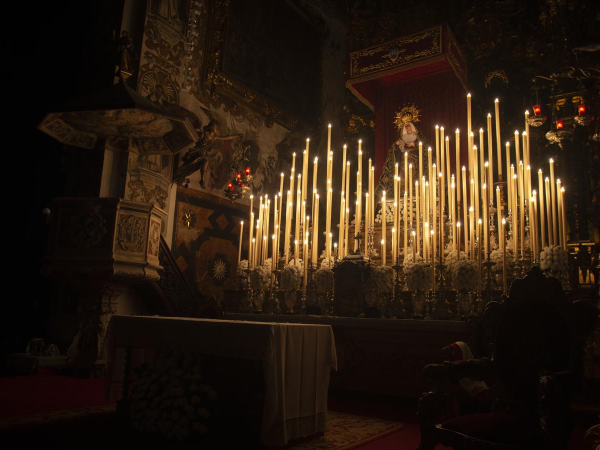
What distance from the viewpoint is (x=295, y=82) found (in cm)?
1060

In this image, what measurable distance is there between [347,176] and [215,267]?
317 centimetres

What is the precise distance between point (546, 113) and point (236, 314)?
21.8 ft

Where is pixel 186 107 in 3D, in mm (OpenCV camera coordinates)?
(-1861, -1933, 7969)

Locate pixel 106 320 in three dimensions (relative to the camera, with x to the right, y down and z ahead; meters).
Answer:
(-2.33, 1.15, 5.82)

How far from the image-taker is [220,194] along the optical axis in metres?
8.46

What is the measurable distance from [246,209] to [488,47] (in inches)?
229

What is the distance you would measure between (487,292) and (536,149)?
5366 millimetres

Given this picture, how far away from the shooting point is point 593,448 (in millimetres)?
2822

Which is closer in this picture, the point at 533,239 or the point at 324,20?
the point at 533,239

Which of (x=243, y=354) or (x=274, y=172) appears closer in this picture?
(x=243, y=354)

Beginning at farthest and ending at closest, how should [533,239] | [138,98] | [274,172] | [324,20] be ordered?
[324,20] → [274,172] → [138,98] → [533,239]

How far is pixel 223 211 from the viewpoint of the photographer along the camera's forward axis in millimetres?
8508

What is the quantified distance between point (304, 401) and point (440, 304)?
6.24 ft

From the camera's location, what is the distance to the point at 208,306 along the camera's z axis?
4.66 meters

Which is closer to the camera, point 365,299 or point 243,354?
point 243,354

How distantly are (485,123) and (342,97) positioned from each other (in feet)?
12.8

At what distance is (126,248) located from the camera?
217 inches

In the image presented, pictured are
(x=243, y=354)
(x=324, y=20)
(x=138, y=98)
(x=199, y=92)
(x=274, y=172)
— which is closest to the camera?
(x=243, y=354)

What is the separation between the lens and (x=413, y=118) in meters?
10.2

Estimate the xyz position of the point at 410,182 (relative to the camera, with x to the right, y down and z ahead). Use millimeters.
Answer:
(1304, -503, 5719)

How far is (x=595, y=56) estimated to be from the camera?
8173 millimetres

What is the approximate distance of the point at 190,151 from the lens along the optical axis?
7.61 m
